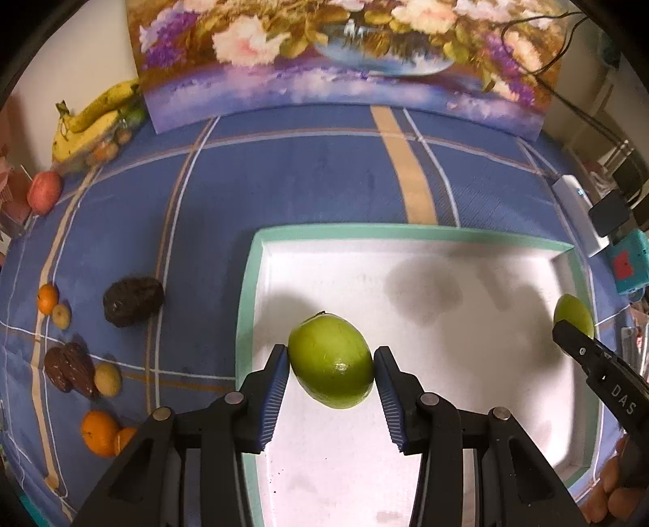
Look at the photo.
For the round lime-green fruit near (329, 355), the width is 36 millimetres.
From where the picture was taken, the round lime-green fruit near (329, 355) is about 103 millimetres away.
